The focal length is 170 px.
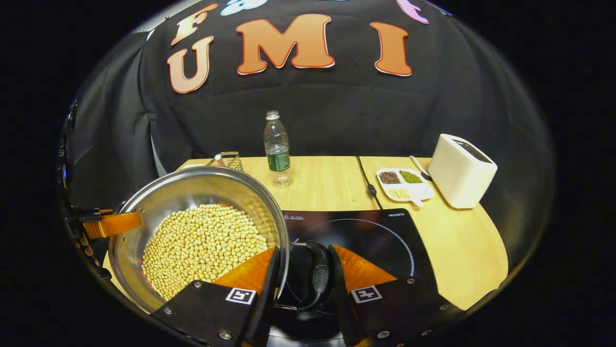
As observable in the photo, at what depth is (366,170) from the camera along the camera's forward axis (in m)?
0.53

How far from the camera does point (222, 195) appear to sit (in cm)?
23.2

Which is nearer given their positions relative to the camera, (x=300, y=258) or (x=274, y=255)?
(x=274, y=255)

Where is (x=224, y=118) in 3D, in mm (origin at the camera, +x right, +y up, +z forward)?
(-357, 272, 627)

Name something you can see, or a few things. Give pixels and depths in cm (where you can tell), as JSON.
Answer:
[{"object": "cable", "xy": [371, 190]}, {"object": "black induction cooktop", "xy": [384, 232], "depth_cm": 25.7}, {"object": "water bottle", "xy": [277, 146]}, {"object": "pot", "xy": [202, 191], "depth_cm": 23.1}, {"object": "white toaster", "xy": [460, 170]}]

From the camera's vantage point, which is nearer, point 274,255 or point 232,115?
point 274,255

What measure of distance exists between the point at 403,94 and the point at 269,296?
2.399 ft

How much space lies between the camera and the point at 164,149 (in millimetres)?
646

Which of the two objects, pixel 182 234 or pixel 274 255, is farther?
pixel 182 234

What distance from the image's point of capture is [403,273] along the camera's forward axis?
0.582 feet

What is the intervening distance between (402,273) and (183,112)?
0.98m

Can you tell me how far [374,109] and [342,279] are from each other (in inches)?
25.39

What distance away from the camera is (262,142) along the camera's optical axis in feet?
2.28

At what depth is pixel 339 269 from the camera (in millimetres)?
95

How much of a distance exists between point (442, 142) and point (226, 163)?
25.21 inches

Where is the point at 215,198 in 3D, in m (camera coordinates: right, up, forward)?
(-0.147, -0.045, 0.236)

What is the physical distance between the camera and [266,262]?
10.7 cm

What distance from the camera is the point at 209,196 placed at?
235 mm
